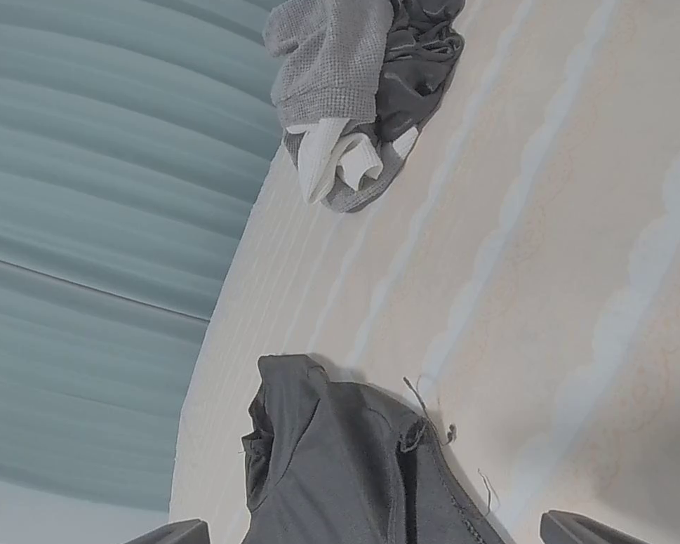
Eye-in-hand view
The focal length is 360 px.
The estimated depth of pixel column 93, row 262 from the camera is 56.9 in.
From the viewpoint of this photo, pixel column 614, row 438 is 3.5 in away.
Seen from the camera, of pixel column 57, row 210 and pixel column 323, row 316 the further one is pixel column 57, row 210.
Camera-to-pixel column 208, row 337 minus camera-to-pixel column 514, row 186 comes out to 42.0 in.
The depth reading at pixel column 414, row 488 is 6.0 in.
